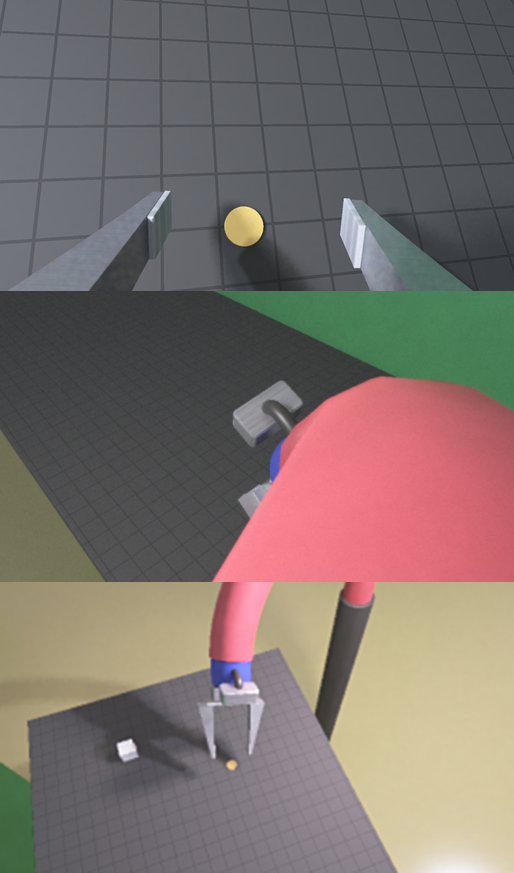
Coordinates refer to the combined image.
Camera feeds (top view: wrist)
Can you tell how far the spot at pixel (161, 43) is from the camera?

Depth: 19.8 centimeters.

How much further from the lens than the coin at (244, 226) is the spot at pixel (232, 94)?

The gap is 2.6 centimeters.

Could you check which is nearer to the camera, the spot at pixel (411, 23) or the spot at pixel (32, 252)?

Should be the spot at pixel (32, 252).

